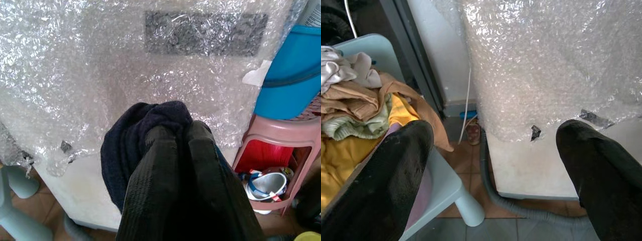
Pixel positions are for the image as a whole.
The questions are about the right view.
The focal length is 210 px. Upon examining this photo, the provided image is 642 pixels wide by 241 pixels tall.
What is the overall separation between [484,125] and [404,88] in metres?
0.183

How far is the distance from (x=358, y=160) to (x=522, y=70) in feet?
0.961

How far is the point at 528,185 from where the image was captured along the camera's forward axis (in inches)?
29.04

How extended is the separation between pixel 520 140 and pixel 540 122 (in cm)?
5.7

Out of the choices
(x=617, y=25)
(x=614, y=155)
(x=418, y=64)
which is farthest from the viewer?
(x=418, y=64)

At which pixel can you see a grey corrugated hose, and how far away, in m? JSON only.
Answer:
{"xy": [507, 205], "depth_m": 0.840}

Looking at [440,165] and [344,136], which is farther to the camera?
[440,165]

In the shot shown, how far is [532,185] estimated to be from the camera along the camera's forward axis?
73.3 centimetres

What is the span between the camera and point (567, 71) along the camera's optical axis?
31.1cm

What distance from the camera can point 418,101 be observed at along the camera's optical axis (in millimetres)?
434

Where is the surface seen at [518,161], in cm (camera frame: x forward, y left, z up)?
(60.7, -10.2, -12.3)

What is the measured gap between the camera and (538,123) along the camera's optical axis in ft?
1.239

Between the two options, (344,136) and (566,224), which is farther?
(566,224)

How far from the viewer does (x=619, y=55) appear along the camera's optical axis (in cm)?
28.8

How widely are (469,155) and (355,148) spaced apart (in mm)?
705

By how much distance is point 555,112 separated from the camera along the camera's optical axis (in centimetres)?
36.1

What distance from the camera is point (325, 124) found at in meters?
0.309

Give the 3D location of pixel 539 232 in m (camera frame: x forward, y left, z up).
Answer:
(0.783, -0.211, -0.434)
